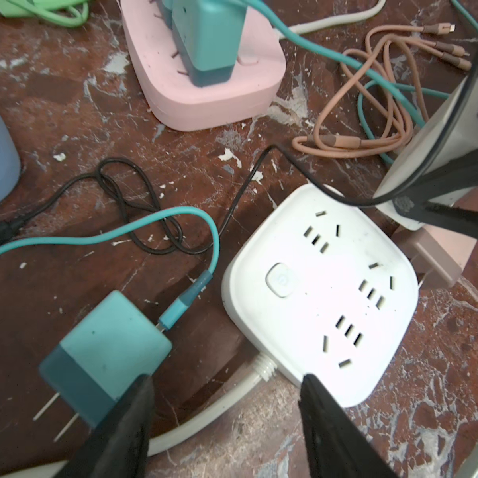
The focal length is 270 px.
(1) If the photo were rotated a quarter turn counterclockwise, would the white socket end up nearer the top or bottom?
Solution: top
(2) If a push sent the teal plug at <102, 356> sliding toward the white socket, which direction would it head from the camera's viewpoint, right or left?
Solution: right
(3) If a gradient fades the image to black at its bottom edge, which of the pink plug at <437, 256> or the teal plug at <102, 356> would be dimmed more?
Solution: the teal plug
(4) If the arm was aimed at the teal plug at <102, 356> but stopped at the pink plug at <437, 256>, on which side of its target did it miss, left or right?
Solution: right
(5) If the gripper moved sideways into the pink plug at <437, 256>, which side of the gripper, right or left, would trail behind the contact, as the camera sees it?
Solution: left
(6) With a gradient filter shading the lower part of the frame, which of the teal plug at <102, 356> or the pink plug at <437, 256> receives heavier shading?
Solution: the teal plug
